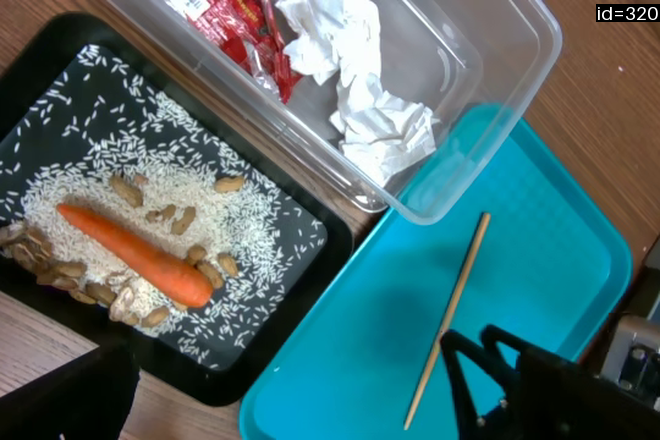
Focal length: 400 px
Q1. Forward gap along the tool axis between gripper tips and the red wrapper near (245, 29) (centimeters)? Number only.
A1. 26.8

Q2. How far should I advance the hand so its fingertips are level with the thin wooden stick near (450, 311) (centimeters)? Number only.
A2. 26.0

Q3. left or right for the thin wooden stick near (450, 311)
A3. right

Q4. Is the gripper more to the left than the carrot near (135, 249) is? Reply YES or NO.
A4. NO

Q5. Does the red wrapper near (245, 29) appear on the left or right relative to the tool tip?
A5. left

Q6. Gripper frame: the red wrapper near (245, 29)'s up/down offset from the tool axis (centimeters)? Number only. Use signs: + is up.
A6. 7.1

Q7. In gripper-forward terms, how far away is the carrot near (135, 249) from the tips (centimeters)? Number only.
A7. 18.9

